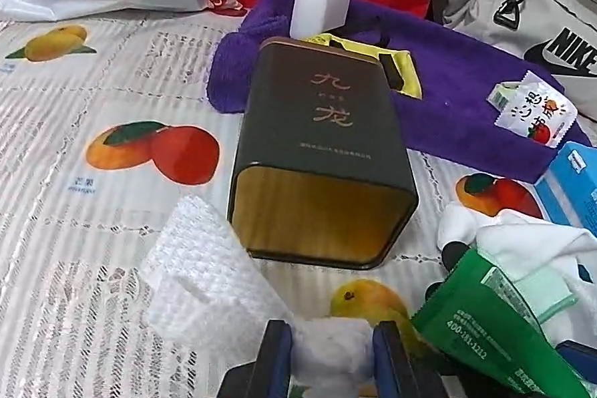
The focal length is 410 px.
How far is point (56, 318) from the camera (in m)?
0.15
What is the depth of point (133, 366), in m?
0.15
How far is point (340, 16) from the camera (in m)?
0.36
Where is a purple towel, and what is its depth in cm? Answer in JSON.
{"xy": [471, 99], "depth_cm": 38.0}
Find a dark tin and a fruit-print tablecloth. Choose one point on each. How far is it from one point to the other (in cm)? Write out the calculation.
Dark tin: at (318, 159), depth ≈ 16.6 cm
Fruit-print tablecloth: at (4, 179), depth ≈ 18.3 cm
Difference in the image plane ≈ 18.5 cm
Depth difference = 18.3 − 16.6 = 1.7 cm
Distance = √(difference in the image plane² + depth difference²) = √(18.5² + 1.7²) = 18.6 cm
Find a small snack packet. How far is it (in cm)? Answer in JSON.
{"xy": [535, 113], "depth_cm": 34.1}
